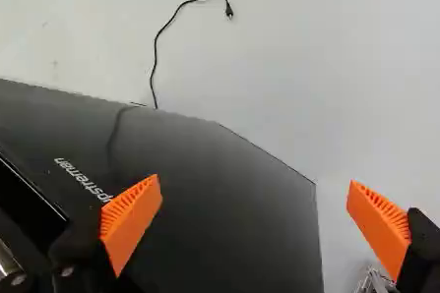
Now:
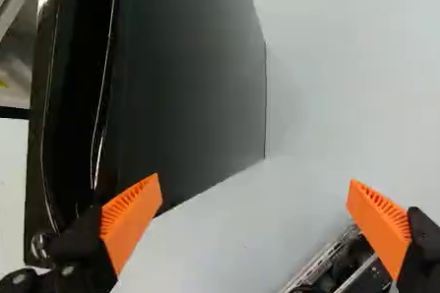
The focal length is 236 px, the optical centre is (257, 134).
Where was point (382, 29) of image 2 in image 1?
[317, 71]
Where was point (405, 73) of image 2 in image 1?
[355, 103]
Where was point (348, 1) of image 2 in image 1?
[277, 58]
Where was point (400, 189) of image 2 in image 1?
hidden
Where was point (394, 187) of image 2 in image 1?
hidden
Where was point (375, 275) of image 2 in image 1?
out of view
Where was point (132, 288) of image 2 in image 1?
out of view
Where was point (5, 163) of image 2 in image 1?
out of view
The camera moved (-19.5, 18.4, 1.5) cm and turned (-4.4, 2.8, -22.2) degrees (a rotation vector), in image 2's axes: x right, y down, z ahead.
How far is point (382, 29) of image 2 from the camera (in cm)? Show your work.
Match in image 1: (317, 71)
Lens distortion: small
Without the rotation = (317, 71) rotated by (4.4, -2.8, 22.2) degrees = (329, 78)
Shift in x = 329 − 382 = -53 px
Pixels from centre = 329 − 257 = 72 px
Depth = (focal length × move right − pixels from centre × move ahead) / shift = (236 × (-19.5) − 72 × 1.5) / (-53) = (-4602 − 108) / (-53) = -4710 / (-53) = 88.9 cm
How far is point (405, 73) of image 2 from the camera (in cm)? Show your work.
Match in image 1: (355, 103)
Lens distortion: small
Without the rotation = (355, 103) rotated by (4.4, -2.8, 22.2) degrees = (350, 122)
Shift in x = 350 − 405 = -55 px
Pixels from centre = 350 − 257 = 93 px
Depth = (focal length × move right − pixels from centre × move ahead) / shift = (236 × (-19.5) − 93 × 1.5) / (-55) = (-4602 − 139.5) / (-55) = -4741.5 / (-55) = 86.2 cm
